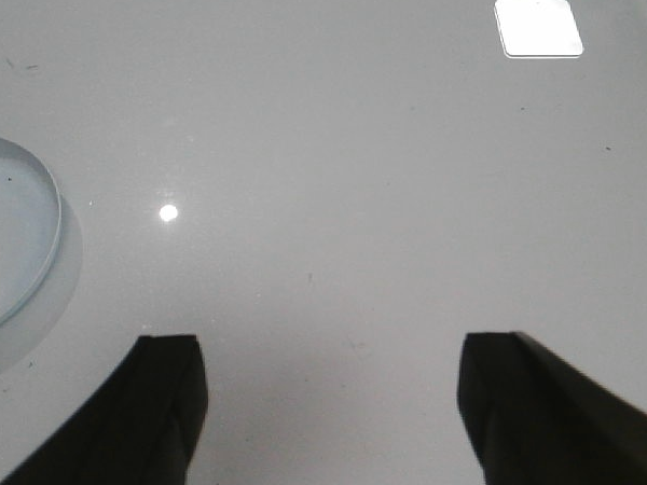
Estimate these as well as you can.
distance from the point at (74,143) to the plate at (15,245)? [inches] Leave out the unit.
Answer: 3.9
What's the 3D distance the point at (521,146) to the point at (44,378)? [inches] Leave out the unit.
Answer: 16.1
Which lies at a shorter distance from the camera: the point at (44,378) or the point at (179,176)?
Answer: point at (44,378)
